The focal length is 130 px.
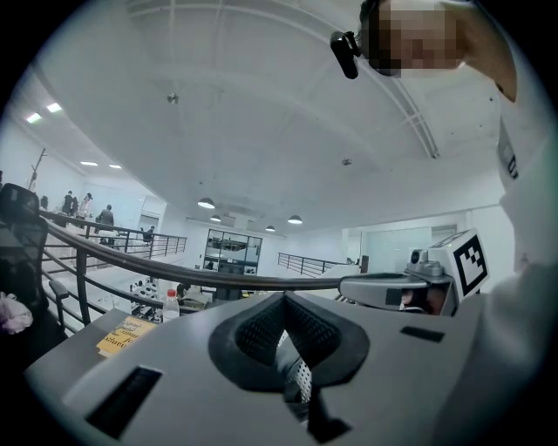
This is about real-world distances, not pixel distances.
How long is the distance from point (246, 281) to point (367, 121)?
9.872 feet

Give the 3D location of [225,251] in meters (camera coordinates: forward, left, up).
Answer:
(7.059, 3.112, -1.514)

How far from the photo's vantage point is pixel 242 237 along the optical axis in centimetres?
739.5

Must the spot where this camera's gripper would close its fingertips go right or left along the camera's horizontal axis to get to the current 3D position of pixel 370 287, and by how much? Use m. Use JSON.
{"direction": "right", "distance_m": 0.095}

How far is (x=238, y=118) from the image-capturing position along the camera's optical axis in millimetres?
2117

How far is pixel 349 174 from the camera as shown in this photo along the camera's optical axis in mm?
3077

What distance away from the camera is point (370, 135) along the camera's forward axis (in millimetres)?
1976

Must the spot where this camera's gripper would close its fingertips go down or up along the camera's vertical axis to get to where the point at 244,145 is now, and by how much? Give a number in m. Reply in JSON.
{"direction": "up", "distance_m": 1.932}

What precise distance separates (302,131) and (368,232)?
13.995ft

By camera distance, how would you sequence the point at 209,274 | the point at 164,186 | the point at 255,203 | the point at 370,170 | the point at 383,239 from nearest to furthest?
the point at 209,274 → the point at 370,170 → the point at 164,186 → the point at 383,239 → the point at 255,203

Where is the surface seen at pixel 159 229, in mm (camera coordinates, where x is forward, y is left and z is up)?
(3717, 4338, -170)

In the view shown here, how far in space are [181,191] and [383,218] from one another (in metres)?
6.916

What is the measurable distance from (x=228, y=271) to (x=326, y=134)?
25.180 ft

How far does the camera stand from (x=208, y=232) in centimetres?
688.9

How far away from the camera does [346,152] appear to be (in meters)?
2.513

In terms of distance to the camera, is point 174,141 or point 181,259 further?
point 181,259

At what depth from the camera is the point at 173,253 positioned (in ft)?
15.938

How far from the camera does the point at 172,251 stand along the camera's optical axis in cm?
470.9

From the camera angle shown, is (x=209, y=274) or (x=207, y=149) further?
(x=207, y=149)

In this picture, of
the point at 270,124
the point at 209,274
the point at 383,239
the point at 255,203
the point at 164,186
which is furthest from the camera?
the point at 255,203

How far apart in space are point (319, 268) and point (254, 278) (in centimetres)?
449.9

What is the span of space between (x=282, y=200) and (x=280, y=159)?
1.919 meters

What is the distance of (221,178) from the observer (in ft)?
12.992

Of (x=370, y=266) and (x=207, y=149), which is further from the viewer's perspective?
(x=370, y=266)

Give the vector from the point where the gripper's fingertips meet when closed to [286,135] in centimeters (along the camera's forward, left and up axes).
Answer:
(230.7, -12.3, 191.9)

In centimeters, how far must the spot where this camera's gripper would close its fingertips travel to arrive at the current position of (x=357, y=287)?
9.3

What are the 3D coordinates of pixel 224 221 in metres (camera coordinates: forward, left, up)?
(6.441, 2.862, 0.159)
